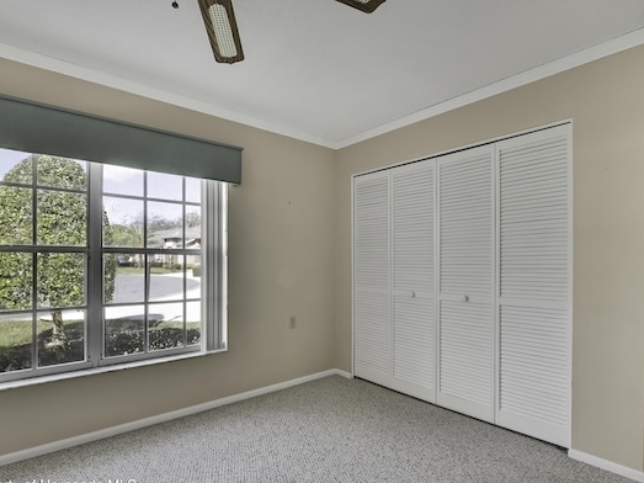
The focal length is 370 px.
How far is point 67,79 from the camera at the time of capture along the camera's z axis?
2.50 m

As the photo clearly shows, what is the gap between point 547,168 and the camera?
2633 millimetres

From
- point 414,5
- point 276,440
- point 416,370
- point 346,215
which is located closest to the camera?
point 414,5

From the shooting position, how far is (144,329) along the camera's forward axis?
2896mm

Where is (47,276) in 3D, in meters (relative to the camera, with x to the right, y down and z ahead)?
(-1.87, 0.24, 2.47)

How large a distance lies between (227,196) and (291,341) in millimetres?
1582

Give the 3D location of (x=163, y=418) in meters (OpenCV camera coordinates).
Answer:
(-1.25, 1.39, 2.88)

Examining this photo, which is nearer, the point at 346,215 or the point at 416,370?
the point at 416,370

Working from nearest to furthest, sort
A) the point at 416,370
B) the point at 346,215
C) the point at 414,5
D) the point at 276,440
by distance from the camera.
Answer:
1. the point at 414,5
2. the point at 276,440
3. the point at 416,370
4. the point at 346,215

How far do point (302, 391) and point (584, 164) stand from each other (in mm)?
2928

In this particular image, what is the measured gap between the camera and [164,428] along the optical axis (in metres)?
2.77

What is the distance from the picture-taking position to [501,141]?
288 cm

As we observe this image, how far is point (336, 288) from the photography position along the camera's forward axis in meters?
4.20

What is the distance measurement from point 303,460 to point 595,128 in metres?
2.80

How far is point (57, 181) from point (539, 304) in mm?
3456

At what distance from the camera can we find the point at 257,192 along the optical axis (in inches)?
138

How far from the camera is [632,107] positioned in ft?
7.52

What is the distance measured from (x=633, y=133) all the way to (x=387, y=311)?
2274 mm

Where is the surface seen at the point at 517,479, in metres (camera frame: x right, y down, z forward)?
(1.13, 1.38, 2.18)

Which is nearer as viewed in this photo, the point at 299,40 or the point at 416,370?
the point at 299,40

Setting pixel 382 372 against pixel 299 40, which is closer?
pixel 299 40

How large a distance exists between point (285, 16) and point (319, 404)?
9.62ft

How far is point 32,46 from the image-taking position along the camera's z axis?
230 centimetres
